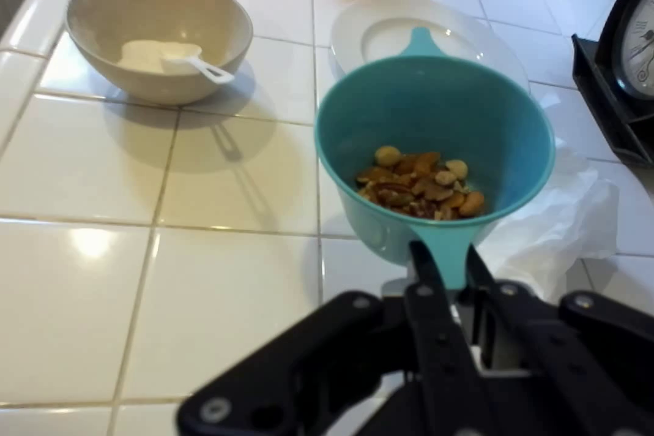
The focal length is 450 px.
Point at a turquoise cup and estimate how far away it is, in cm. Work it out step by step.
Pixel: (423, 101)
Edge pixels: (358, 237), (490, 69)
Apparent size = sqrt((490 - 358)^2 + (237 - 69)^2) = 214 px
Physical size: about 9.2 cm
Distance = focal length * physical size / apparent size = 450 * 9.2 / 214 = 19.3 cm
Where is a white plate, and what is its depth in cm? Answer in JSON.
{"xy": [374, 25], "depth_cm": 47.0}
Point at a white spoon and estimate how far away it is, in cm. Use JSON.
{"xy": [178, 54], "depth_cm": 36.8}
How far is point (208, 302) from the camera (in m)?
0.279
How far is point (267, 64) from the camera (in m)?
0.418
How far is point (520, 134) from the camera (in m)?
0.194
